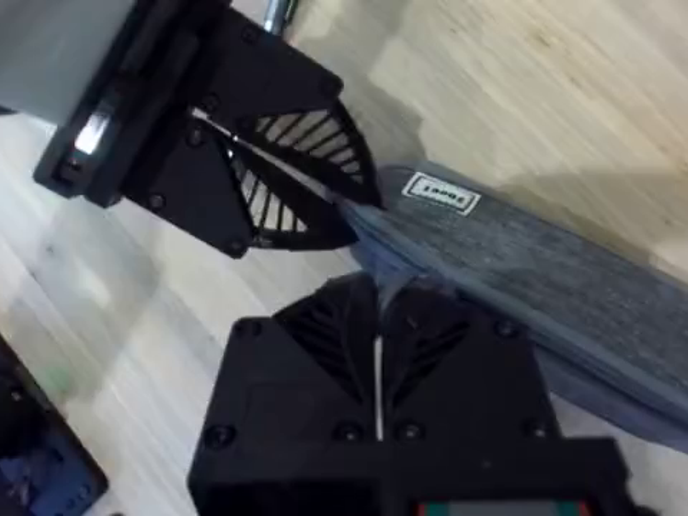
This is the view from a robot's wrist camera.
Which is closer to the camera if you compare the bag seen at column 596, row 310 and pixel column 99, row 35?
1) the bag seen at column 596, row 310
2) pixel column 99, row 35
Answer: 2
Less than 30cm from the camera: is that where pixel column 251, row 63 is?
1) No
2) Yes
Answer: 2
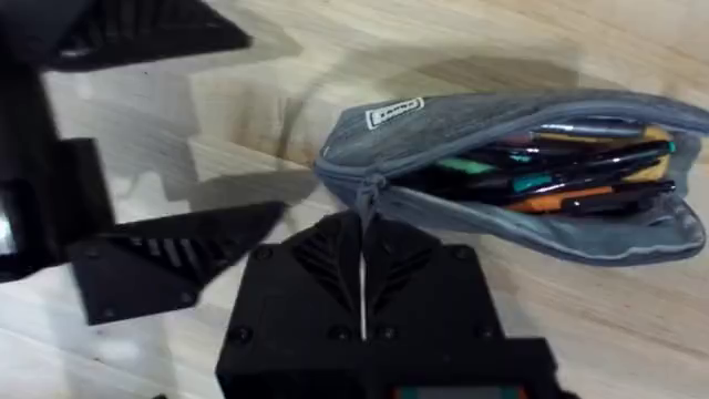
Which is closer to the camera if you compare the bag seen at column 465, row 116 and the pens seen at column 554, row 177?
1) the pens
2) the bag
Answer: 2
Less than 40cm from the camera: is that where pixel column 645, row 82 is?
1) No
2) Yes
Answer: 2
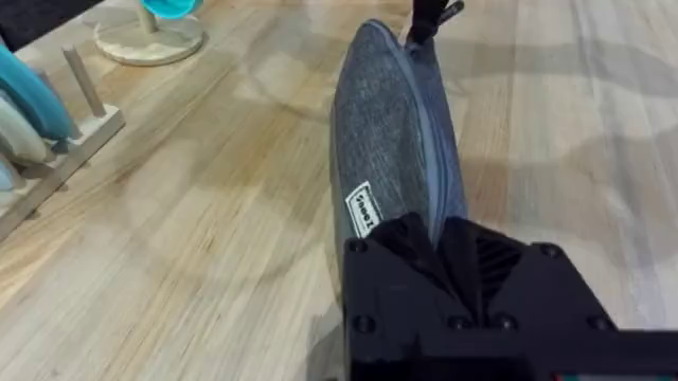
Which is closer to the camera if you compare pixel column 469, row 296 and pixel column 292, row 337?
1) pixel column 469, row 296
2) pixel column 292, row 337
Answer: 1
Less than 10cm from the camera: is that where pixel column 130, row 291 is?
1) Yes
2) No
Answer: 2
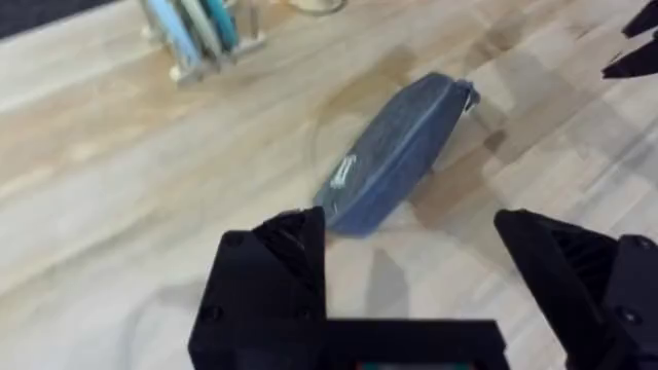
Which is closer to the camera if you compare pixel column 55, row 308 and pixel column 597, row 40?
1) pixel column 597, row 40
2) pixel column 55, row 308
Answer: 2
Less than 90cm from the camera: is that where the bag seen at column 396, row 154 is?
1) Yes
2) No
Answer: 1
